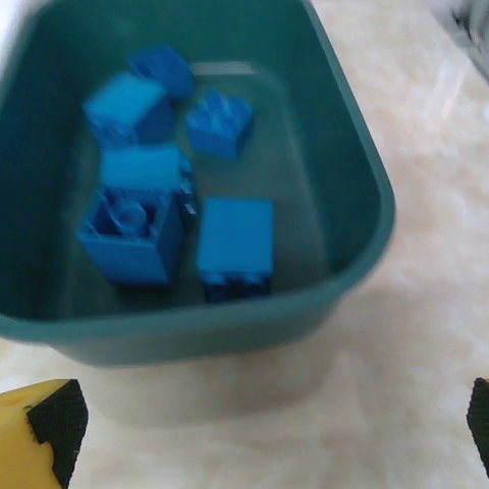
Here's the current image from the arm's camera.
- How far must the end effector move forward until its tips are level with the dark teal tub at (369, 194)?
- Something like 0.086 m.
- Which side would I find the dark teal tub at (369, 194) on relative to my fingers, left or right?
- Right!
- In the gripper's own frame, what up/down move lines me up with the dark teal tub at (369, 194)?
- Go 0.022 m up.
